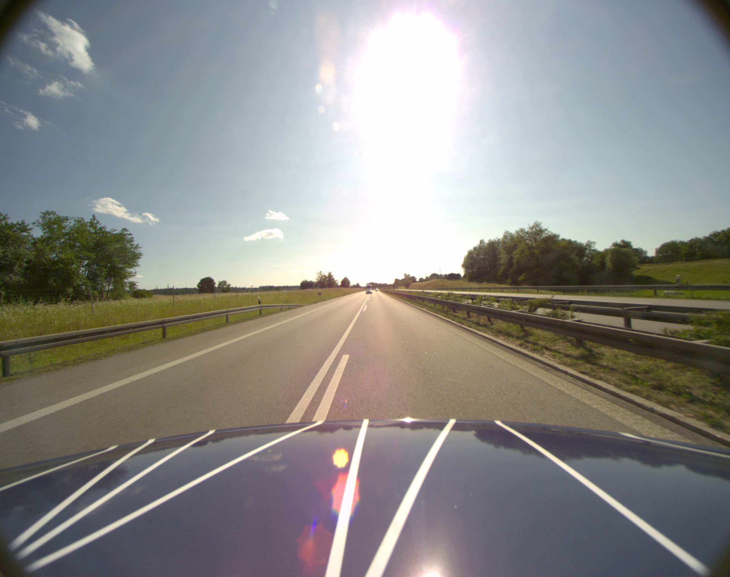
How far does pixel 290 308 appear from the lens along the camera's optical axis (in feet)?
76.4

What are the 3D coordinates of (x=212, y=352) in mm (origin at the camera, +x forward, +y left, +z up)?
(7461, 4472, -1764)

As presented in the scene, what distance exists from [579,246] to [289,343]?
98.7 meters

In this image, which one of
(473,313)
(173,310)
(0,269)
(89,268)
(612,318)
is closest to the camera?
(612,318)

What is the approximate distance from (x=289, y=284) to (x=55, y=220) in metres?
30.8

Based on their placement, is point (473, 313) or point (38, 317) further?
point (38, 317)

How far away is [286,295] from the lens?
3923cm

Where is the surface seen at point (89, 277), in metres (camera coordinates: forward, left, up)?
(35.98, 38.82, 1.99)

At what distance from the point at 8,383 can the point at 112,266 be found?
46.8 m

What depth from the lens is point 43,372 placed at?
6003mm

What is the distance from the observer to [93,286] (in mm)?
36985

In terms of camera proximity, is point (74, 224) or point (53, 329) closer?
point (53, 329)

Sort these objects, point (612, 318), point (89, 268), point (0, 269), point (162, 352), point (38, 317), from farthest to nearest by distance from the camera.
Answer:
1. point (89, 268)
2. point (0, 269)
3. point (38, 317)
4. point (162, 352)
5. point (612, 318)

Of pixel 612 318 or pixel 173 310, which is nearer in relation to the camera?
pixel 612 318

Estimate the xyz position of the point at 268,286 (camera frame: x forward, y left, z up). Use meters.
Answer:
(35.02, 13.43, 0.64)

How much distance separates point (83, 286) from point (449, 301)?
46964 mm

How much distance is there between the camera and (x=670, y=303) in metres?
13.2

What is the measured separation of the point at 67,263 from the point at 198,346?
37144mm

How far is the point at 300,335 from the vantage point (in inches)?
373

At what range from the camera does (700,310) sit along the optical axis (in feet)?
33.1

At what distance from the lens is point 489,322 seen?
29.4 ft

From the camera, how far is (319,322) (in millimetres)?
13072

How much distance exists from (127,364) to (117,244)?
47.0 m
